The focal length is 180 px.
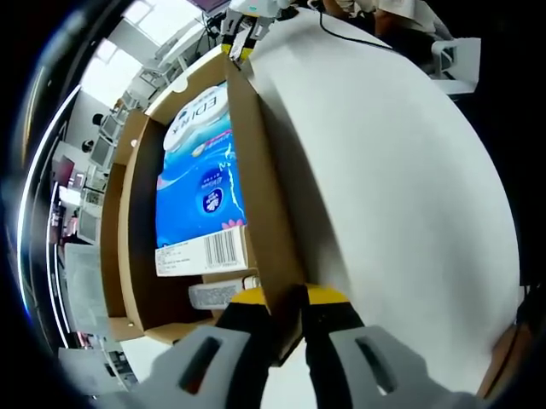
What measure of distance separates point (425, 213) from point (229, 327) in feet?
0.550

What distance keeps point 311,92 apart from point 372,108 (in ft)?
0.267

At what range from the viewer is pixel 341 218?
153mm

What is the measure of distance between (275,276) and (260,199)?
47 mm

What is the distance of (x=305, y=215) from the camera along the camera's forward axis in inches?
6.57

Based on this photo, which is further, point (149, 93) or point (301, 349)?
point (149, 93)

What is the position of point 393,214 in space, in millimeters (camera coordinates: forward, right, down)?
(136, 95, 7)

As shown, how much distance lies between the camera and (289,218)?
164mm

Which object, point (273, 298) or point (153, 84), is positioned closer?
point (273, 298)

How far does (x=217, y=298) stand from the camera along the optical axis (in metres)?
0.150

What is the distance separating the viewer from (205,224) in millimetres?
132

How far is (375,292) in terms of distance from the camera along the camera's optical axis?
0.417 feet

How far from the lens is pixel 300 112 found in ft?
0.639

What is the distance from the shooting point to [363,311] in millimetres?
127

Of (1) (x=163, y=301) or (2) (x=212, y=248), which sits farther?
(1) (x=163, y=301)

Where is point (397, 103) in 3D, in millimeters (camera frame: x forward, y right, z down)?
(151, 130, -119)

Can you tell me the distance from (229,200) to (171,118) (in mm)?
209
